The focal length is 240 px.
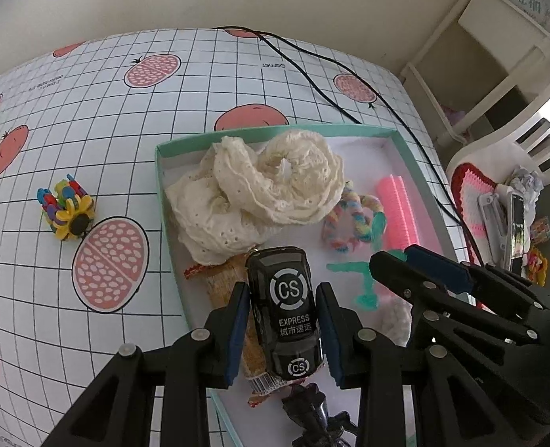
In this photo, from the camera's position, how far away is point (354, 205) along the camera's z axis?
0.541 feet

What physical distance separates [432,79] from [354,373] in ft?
1.954

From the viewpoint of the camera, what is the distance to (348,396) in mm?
145

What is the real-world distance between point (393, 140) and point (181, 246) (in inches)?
8.92

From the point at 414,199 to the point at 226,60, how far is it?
26.3 cm

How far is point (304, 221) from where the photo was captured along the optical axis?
0.128 m

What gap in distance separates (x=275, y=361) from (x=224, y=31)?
37.9cm

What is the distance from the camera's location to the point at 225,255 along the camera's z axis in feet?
0.422

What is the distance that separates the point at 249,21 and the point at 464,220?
0.471 m

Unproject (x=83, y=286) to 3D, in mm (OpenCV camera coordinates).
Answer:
(-137, 44, 129)

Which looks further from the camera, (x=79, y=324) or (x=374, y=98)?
(x=374, y=98)

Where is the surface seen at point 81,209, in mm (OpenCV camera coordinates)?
(-129, -10, 124)

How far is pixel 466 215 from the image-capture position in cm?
27.2

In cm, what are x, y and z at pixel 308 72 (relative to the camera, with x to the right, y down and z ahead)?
(4.2, -19.3, 26.7)

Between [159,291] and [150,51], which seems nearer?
[159,291]

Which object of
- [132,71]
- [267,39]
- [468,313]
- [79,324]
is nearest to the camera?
[468,313]

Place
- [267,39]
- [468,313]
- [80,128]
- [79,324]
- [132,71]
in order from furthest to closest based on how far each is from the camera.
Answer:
[267,39]
[132,71]
[80,128]
[79,324]
[468,313]

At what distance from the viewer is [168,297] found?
0.478ft

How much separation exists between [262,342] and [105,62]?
347mm

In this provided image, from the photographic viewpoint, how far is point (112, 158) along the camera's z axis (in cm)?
16.7

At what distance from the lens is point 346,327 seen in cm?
8.2

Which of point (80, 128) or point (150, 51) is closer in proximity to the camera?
point (80, 128)

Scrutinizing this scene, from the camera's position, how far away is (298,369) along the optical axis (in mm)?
105
